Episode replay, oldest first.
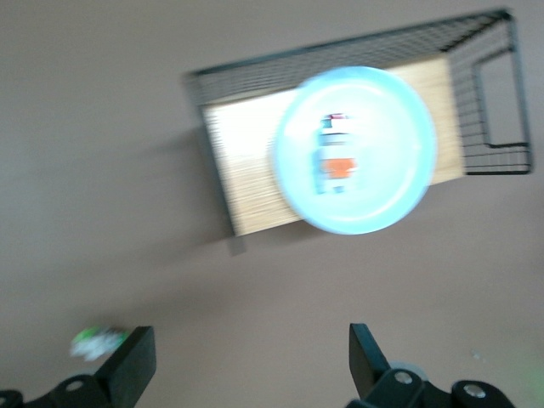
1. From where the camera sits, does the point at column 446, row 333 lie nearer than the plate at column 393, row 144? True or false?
False.
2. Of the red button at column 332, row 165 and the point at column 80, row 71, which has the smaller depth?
The red button at column 332, row 165.
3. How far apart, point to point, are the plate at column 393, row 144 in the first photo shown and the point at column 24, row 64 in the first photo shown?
Roughly 518 millimeters.
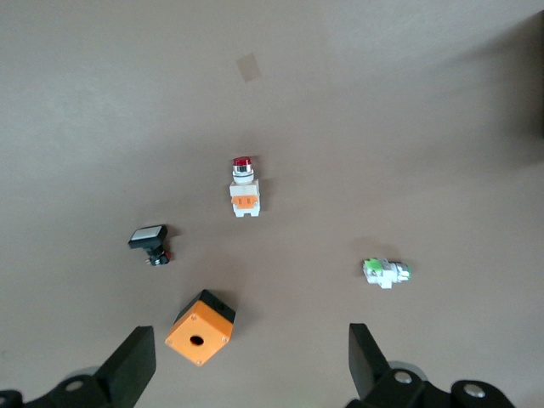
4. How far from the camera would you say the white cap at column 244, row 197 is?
Roughly 452 millimeters.
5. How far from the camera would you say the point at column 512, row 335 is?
Roughly 545 millimeters.
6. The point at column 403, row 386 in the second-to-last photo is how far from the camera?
Roughly 100 millimeters.
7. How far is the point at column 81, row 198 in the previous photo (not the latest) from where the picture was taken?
Roughly 496 millimeters.
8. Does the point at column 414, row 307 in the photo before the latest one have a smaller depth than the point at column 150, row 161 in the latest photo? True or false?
False.
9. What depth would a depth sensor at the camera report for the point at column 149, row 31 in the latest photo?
Roughly 406 millimeters.
